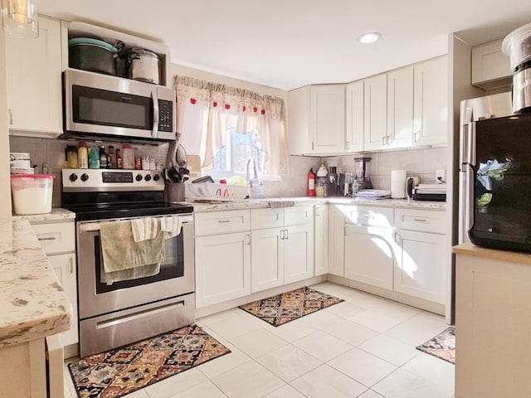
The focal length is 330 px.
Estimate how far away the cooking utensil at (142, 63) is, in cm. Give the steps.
Opposite edges: (144, 48), (144, 82)
True size ≈ 25.2 cm
Size in pixels = 82 − 48 = 34 px
Distance from the camera = focal length × true size ÷ size in pixels = 330 × 25.2 ÷ 34 = 244.6 cm
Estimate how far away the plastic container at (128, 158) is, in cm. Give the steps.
Opposite edges: (127, 144), (127, 169)
True size ≈ 20.7 cm
Size in pixels = 169 − 144 = 25 px
Distance from the camera = focal length × true size ÷ size in pixels = 330 × 20.7 ÷ 25 = 273.2 cm
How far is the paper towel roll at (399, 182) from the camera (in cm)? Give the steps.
Opposite edges: (398, 169), (398, 198)
True size ≈ 28.9 cm
Size in pixels = 198 − 169 = 29 px
Distance from the camera = focal length × true size ÷ size in pixels = 330 × 28.9 ÷ 29 = 328.9 cm
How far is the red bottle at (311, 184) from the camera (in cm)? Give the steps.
Opposite edges: (311, 167), (311, 197)
True size ≈ 35.7 cm
Size in pixels = 197 − 167 = 30 px
Distance from the camera = focal length × true size ÷ size in pixels = 330 × 35.7 ÷ 30 = 392.7 cm
